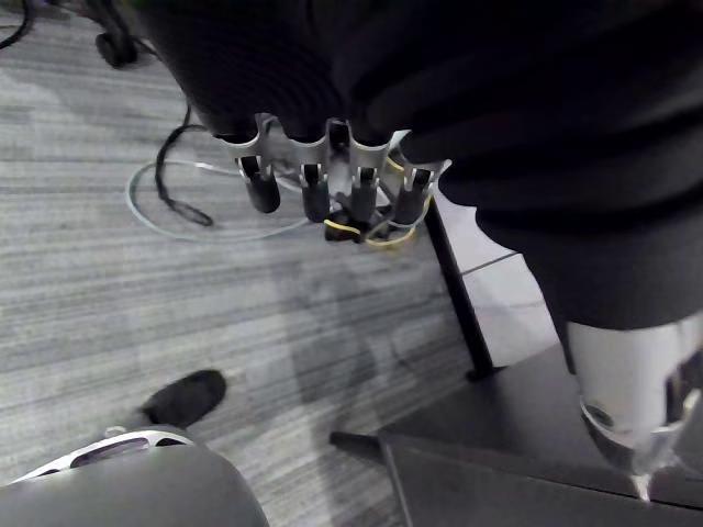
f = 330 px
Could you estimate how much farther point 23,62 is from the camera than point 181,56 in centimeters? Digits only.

50.6

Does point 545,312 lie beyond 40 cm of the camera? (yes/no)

yes

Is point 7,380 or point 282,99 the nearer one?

point 282,99

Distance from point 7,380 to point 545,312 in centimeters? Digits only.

92.9

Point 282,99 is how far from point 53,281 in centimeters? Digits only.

64.0

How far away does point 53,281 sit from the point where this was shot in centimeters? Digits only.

52.8

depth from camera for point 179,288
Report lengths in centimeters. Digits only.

61.3

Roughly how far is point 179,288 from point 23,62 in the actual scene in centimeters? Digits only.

50.1

